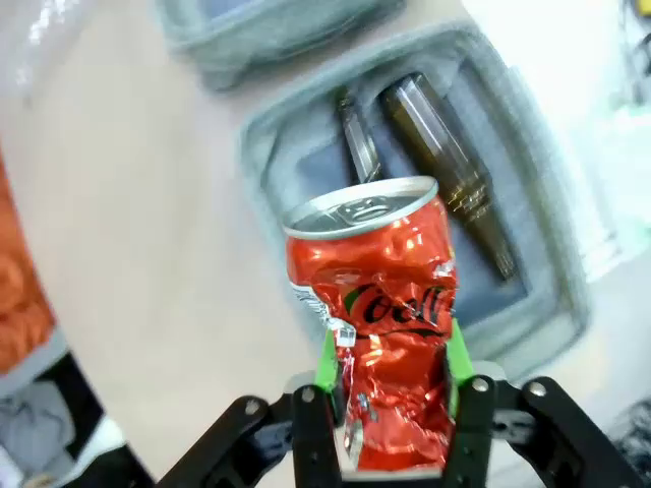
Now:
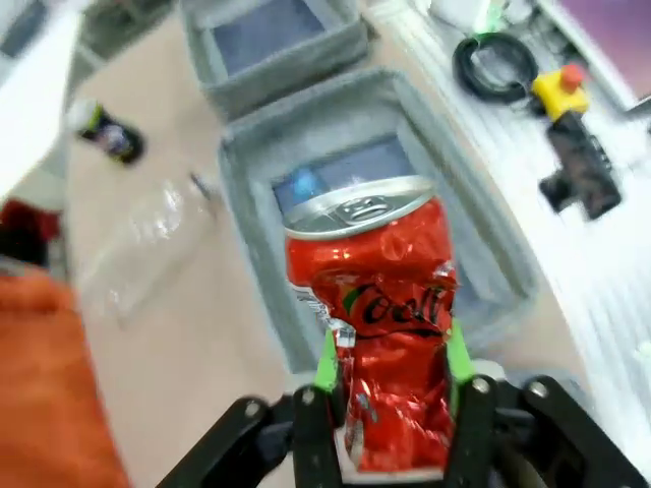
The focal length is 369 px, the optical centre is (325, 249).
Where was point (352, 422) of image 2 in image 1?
moved
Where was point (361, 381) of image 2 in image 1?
moved
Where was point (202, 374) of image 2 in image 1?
[97, 108]
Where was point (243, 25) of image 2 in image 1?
out of view
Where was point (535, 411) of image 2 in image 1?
on the gripper
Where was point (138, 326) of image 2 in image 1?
[41, 89]
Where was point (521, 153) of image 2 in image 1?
out of view
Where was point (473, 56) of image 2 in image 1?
out of view
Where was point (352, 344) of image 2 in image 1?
moved
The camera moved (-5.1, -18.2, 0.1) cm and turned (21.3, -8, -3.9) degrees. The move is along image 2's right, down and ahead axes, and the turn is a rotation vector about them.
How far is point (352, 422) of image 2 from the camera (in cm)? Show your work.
In image 1: it moved, so can't triangulate
Depth by eye: about 11.4 cm
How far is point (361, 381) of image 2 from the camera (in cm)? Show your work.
In image 1: it moved, so can't triangulate
Depth by eye: about 11.7 cm
